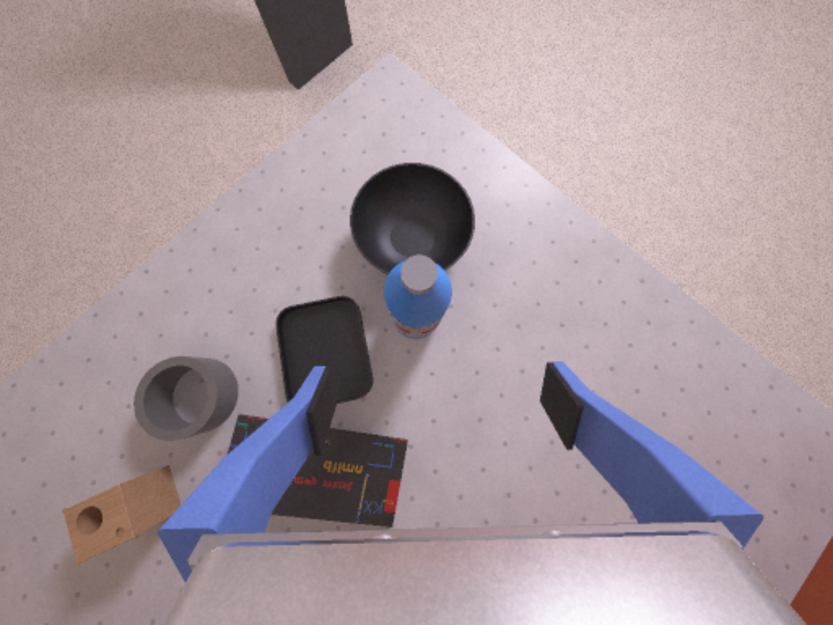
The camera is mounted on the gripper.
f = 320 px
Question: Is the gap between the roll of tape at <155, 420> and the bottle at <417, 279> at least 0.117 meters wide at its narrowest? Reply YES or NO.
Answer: YES

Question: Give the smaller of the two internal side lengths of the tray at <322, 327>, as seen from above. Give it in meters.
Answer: 0.108 meters

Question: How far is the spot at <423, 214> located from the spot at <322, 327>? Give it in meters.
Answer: 0.223 meters

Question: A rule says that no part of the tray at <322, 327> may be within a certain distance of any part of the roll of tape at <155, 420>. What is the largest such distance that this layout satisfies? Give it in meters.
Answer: 0.067 meters

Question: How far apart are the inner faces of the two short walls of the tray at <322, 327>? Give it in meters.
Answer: 0.136 meters

